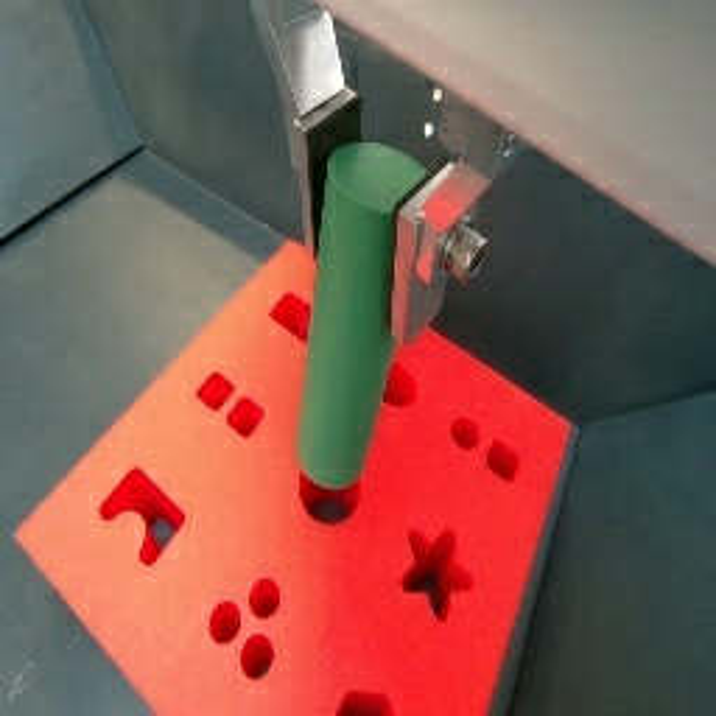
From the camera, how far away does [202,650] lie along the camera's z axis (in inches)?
7.96

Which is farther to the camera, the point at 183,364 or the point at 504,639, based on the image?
the point at 183,364

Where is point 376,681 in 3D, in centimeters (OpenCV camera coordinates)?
(1.2, 11.3, 20.1)

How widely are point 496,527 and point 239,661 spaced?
143 millimetres

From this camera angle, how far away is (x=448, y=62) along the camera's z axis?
7.5cm

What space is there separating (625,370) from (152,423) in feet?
1.036

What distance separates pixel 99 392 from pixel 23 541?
119 mm

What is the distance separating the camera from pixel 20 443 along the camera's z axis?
0.302 metres

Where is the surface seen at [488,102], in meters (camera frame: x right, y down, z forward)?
(0.023, -0.032, 0.073)

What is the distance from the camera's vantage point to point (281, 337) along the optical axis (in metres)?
0.299

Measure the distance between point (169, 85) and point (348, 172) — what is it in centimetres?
38.3

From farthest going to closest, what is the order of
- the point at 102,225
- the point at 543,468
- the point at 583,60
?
the point at 102,225 → the point at 543,468 → the point at 583,60

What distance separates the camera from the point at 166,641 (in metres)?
0.203

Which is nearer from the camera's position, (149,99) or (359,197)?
(359,197)

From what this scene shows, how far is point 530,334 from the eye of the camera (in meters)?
0.330

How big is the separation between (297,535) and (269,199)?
0.263m

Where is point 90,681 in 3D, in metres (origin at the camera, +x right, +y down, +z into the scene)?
(-0.142, 0.133, 0.237)

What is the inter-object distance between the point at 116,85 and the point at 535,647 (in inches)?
21.58

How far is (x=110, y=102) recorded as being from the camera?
465 mm

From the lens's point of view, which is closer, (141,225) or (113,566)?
(113,566)

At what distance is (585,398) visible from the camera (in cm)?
32.8

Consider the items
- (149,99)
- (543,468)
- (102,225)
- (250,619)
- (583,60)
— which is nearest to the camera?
(583,60)

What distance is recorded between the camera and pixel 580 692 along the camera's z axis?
0.220 m
